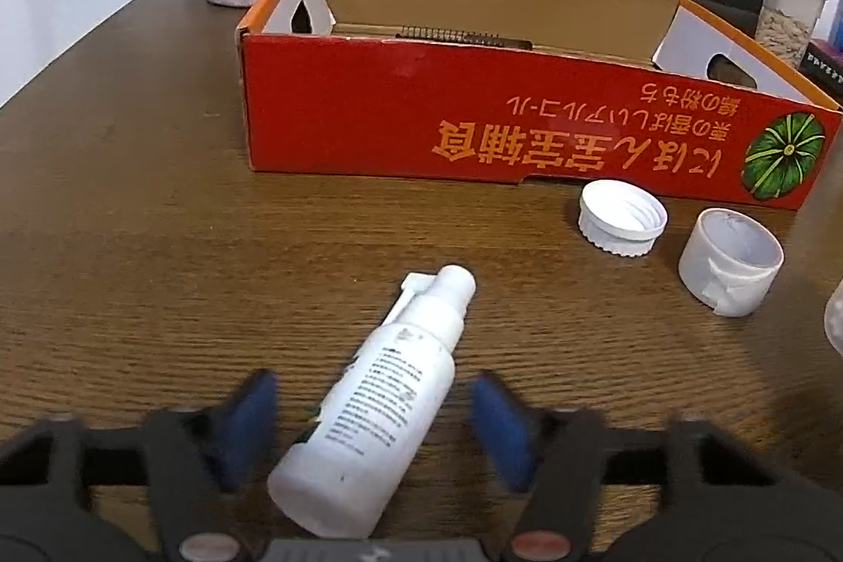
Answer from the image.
the white spray bottle at pixel (336,478) is the destination; in depth from the camera, the red cardboard box at pixel (614,92) goes closer
Moving the red cardboard box at pixel (614,92) over to the white spray bottle at pixel (336,478) requires a horizontal shift in the frame to the left.
The vertical direction in the picture that takes the red cardboard box at pixel (614,92) to the white spray bottle at pixel (336,478) is down.
